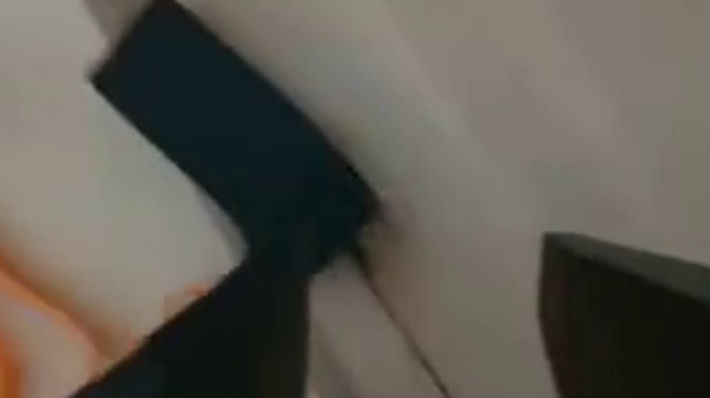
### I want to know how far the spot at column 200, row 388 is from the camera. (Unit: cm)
7

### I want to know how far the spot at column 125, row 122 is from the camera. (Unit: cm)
15

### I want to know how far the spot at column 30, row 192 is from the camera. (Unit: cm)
16

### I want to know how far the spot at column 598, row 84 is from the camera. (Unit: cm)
13

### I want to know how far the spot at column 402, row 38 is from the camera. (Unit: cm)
14

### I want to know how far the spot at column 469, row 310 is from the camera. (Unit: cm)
13

